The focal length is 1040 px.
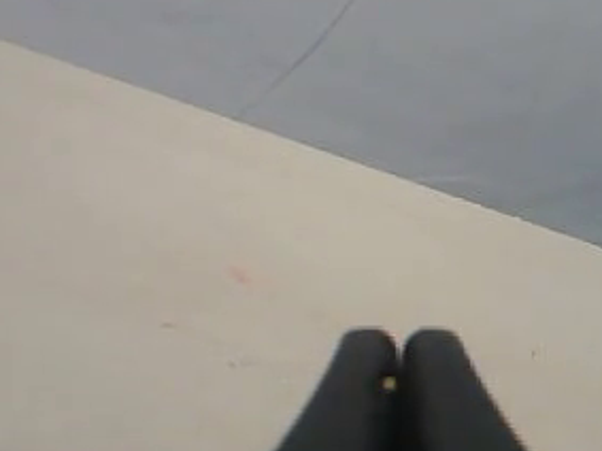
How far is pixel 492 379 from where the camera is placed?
53.6cm

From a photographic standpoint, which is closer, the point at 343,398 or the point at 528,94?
the point at 343,398

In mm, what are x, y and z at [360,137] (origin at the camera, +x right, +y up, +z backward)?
(46, 69, -815)

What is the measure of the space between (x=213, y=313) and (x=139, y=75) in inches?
13.41

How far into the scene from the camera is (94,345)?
0.469 meters

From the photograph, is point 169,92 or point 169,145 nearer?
point 169,145

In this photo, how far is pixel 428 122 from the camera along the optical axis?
2.648 feet

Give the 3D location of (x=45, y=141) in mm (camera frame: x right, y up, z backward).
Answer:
(-143, 48, -603)

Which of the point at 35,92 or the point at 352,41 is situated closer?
the point at 35,92

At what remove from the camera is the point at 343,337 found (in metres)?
0.528

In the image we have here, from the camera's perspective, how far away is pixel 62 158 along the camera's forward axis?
0.593m

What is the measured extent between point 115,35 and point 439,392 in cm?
72.5

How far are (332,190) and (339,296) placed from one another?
11.6cm

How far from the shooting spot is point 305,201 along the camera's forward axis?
2.088 ft

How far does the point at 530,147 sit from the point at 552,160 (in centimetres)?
2.0

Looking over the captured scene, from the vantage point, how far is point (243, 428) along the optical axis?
451 millimetres

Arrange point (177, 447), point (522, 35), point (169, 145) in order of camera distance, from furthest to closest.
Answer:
1. point (522, 35)
2. point (169, 145)
3. point (177, 447)

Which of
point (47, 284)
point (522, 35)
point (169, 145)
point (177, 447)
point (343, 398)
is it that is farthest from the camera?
point (522, 35)

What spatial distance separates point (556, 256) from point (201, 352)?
28.6cm

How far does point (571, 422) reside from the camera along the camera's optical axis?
52.6cm

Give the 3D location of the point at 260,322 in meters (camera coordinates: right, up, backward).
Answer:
(-0.019, -0.046, -0.519)

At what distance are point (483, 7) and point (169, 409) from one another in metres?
0.444

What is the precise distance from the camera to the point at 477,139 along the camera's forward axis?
0.811 metres
